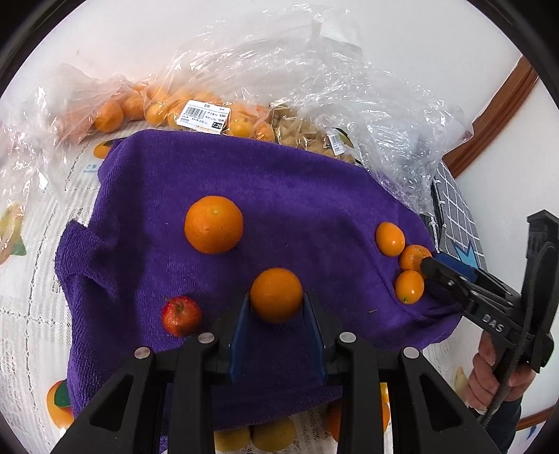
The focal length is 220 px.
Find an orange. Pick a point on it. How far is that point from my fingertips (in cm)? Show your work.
Where the fingertips would meet: pixel (275, 298), depth ≈ 13.1 cm
Orange: pixel (214, 219), depth ≈ 12.9 cm
Forward = object depth - fingertip depth = 12.9 - 13.1 = -0.2 cm
Right of the fingertips ≈ -3.8 cm
Down from the fingertips ≈ -4.9 cm
Total distance = √(forward² + right² + down²) = √((-0.2)² + (-3.8)² + (-4.9)²) = 6.2 cm
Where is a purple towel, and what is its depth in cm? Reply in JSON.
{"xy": [313, 212], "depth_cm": 20.8}
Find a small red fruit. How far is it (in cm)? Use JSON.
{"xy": [181, 316], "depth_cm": 10.1}
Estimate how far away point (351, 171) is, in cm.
23.2
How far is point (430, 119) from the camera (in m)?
0.164
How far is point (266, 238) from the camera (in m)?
0.171
